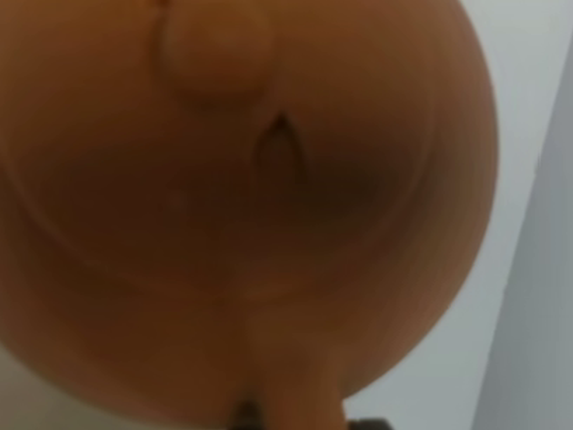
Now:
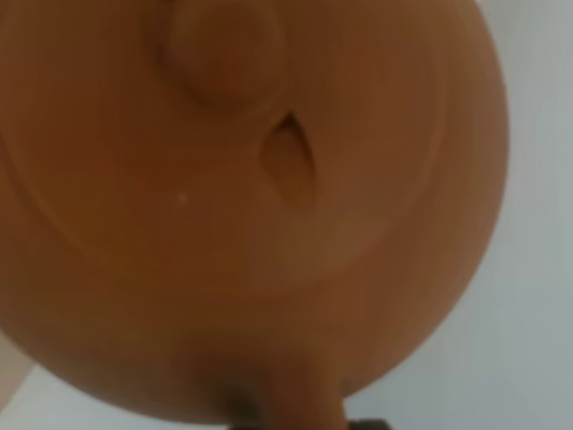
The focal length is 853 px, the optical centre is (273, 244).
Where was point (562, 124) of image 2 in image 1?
out of view
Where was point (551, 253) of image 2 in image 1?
out of view
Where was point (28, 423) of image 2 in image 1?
out of view
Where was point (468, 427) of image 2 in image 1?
out of view
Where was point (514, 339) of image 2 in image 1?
out of view
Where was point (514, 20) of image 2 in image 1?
out of view
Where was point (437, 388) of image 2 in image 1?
out of view
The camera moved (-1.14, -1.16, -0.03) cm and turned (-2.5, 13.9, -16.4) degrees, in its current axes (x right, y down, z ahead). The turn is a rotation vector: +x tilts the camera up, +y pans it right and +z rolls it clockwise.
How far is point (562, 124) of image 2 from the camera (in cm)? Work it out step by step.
Same point in image 1: out of view, so can't triangulate
Depth ≈ 44.7 cm
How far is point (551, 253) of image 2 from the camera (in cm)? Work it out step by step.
Same point in image 1: out of view, so can't triangulate
Depth ≈ 44.4 cm
